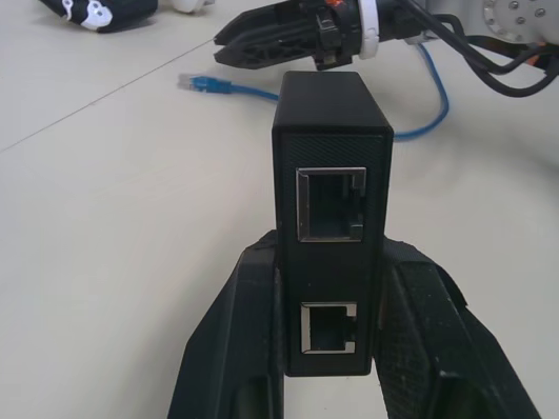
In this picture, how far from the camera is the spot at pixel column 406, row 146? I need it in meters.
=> Approx. 0.331 metres
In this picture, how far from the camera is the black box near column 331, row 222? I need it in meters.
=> Approx. 0.076 metres
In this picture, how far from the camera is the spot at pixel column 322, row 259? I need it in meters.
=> Approx. 0.078 metres
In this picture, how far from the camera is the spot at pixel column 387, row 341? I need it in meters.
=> Approx. 0.075 metres
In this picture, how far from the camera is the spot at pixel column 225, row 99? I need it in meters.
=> Approx. 0.330 metres
